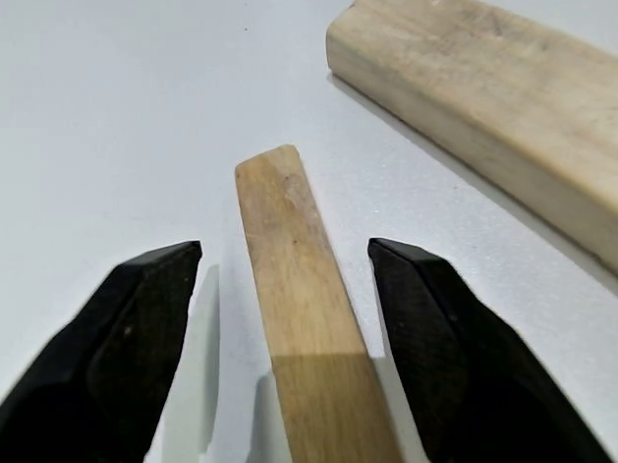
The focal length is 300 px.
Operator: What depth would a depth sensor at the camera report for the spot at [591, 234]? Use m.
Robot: 0.081 metres
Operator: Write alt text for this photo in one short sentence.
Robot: A robot gripper reaches around a strip of wood on a white surface, with another piece of wood nearby.
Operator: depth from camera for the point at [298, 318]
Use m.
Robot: 0.086 metres
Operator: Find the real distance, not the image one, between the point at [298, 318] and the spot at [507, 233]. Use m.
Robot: 0.068 metres
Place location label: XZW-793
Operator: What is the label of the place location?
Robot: The place location label is XZW-793.
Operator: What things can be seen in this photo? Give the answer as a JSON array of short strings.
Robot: ["wooden strip", "wooden block", "black gripper fingers", "white surface"]
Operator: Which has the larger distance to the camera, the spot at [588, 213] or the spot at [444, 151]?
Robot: the spot at [444, 151]
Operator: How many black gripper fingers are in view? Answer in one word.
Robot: Two
